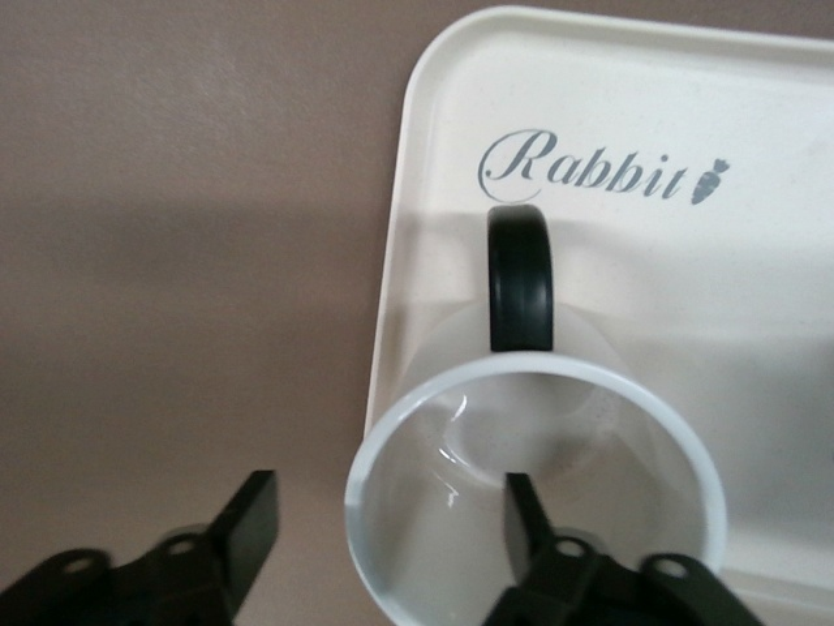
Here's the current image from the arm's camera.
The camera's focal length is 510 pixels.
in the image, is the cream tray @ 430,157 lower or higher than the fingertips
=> The cream tray @ 430,157 is higher in the image.
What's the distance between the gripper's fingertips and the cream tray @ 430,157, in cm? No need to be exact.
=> The cream tray @ 430,157 is 13 centimetres away.
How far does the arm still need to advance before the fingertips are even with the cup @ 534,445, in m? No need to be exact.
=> 0.05 metres or so.
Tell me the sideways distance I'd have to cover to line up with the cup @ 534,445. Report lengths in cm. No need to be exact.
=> From here, 6 centimetres right.
